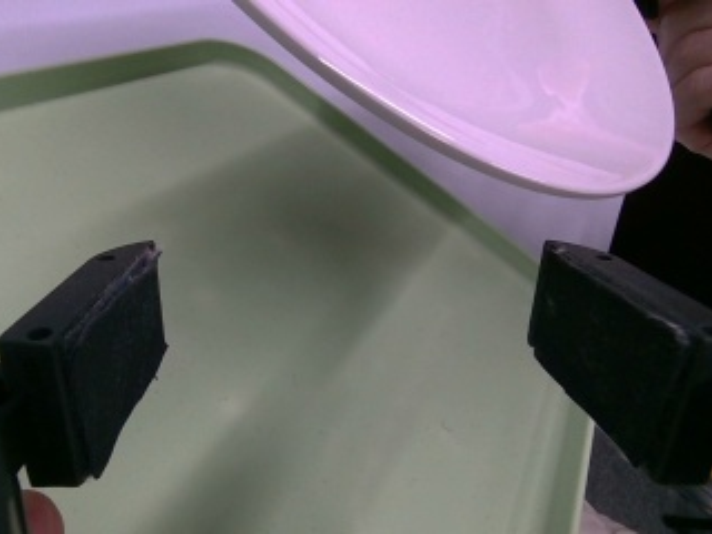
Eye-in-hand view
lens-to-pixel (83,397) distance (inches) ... 2.7
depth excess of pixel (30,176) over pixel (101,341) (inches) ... 3.6
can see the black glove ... no
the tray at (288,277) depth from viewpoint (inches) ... 7.6
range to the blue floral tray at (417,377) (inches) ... no blue floral tray in this image
